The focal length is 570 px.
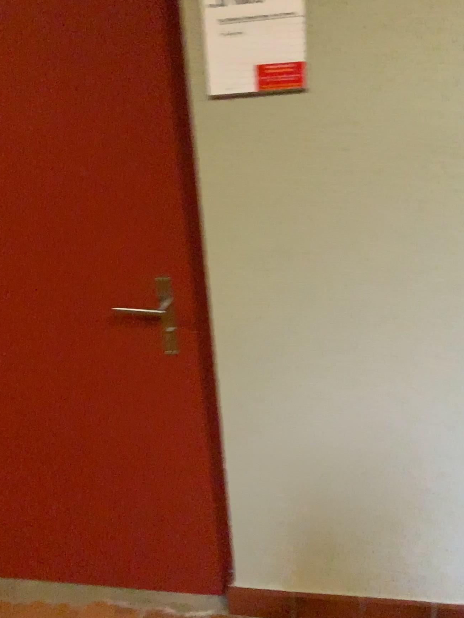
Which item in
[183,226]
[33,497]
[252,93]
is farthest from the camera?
[33,497]

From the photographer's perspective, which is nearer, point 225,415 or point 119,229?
point 119,229

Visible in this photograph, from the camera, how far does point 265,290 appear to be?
1386 millimetres

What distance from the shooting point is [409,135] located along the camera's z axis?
1189 millimetres

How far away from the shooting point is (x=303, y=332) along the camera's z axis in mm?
1405

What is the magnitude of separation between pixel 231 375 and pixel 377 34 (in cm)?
88

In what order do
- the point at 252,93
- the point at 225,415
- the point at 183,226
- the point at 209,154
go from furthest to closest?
the point at 225,415 → the point at 183,226 → the point at 209,154 → the point at 252,93

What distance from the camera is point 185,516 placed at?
1.75 metres

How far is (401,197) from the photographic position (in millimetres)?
1241

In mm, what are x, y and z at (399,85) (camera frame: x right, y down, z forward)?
(345, -463, 1156)

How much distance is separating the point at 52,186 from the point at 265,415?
809 millimetres

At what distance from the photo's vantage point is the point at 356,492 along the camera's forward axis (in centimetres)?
155

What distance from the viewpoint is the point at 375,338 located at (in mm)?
1374

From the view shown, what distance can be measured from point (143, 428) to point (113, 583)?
63 cm

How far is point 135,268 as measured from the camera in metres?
1.46

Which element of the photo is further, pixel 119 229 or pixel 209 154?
pixel 119 229

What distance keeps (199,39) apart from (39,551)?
167 centimetres

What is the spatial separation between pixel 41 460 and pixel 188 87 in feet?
3.92

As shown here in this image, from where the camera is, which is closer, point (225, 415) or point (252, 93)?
point (252, 93)

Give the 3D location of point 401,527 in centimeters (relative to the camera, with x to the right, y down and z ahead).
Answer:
(46, 60, 156)

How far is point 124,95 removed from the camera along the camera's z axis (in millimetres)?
1301

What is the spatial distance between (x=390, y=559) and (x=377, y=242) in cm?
92

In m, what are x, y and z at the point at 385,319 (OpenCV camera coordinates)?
(0.37, 0.02, 1.35)
